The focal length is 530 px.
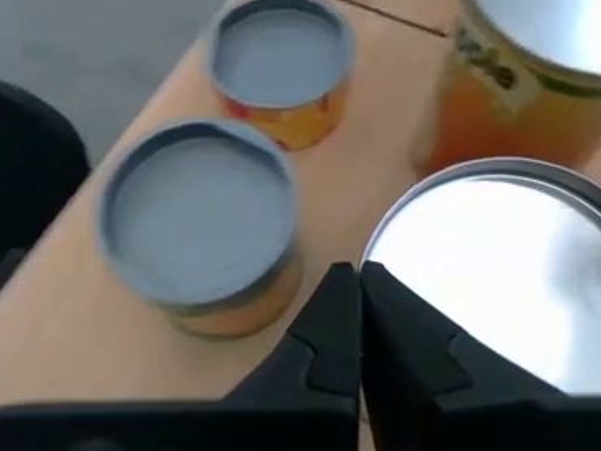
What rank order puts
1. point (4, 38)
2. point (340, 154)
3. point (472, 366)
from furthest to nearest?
point (4, 38) → point (340, 154) → point (472, 366)

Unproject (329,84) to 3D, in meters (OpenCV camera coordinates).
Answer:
(0.012, -0.059, 0.219)

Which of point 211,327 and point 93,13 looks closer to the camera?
point 211,327

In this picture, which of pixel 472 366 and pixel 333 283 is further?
pixel 333 283

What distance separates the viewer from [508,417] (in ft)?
0.142

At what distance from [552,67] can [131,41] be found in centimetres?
147.0

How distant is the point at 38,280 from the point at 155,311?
50 mm

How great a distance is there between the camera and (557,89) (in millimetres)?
144

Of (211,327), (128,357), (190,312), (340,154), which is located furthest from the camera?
(340,154)

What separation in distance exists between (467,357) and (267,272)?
9.5cm

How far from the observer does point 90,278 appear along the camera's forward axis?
0.712 ft

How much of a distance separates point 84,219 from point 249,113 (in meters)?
0.083

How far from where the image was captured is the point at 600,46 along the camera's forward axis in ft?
0.454

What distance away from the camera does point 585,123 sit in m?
0.155

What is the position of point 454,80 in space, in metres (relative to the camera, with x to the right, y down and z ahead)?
(0.052, -0.049, 0.177)

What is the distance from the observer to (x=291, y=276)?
18.8cm

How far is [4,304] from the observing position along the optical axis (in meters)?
0.212

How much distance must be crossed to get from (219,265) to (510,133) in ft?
0.331

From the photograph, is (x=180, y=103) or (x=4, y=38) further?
(x=4, y=38)

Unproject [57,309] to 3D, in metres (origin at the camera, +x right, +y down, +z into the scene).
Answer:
(-0.095, 0.033, 0.212)

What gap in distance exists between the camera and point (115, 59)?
1.411 metres

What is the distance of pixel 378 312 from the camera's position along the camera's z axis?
0.082 m
